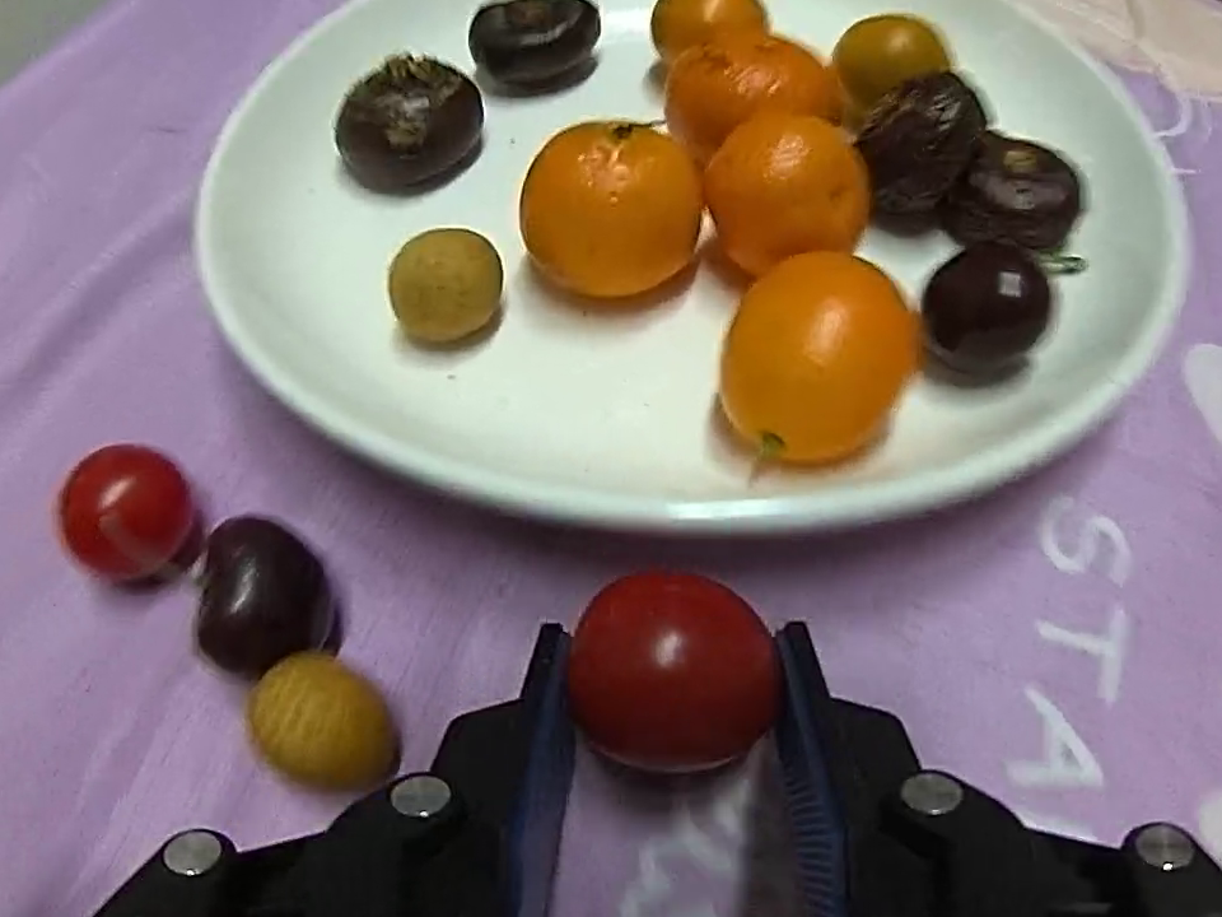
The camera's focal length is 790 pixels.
Operator: If a scanner read the photo column by column starting from the right, which would it reach first: the red tomato at (675, 670) or the small yellow-brown fruit at (322, 721)?
Robot: the red tomato
Operator: Does the small yellow-brown fruit at (322, 721) lie within pixel columns 0 to width / 2?
Robot: yes
Operator: If paper is unrolled rightward across the image from beyond both, which of the red tomato at (675, 670) or the dark purple fruit at (265, 594) vanishes under it second?
Robot: the red tomato
Operator: Should someone behind the camera, looking the same way, grab the dark purple fruit at (265, 594) with their right or left hand to avoid reaching across their body?
Robot: left
